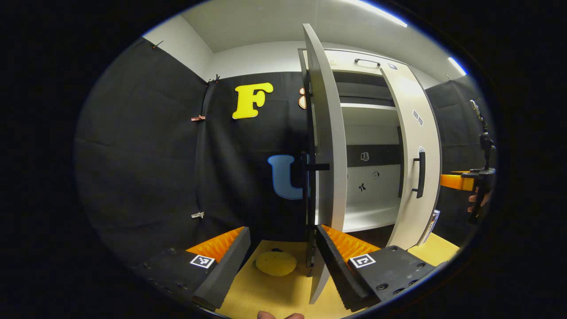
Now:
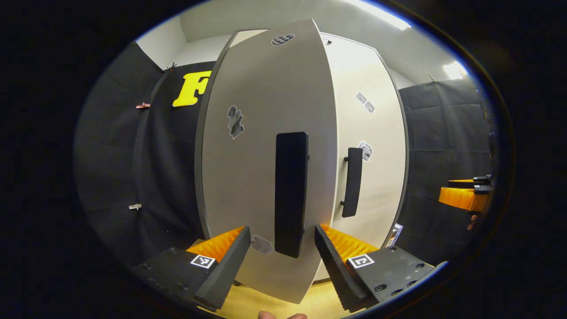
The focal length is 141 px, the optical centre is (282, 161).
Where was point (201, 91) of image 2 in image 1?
[260, 104]
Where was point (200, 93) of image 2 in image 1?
[259, 106]
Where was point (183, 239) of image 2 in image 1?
hidden
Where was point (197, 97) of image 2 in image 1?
[257, 110]
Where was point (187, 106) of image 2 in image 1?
[249, 118]
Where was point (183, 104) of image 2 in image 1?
[244, 116]
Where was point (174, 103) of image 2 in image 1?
[234, 116]
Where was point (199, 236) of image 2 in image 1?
[263, 237]
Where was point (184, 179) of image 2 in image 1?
[253, 186]
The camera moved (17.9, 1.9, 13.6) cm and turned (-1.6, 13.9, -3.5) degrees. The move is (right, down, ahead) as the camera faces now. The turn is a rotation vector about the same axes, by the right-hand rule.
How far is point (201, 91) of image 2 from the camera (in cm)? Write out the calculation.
Match in image 1: (260, 104)
Lens distortion: too large to triangulate
Estimated depth ≈ 69.9 cm
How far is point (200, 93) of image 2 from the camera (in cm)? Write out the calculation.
Match in image 1: (259, 106)
Lens distortion: too large to triangulate
Estimated depth ≈ 69.7 cm
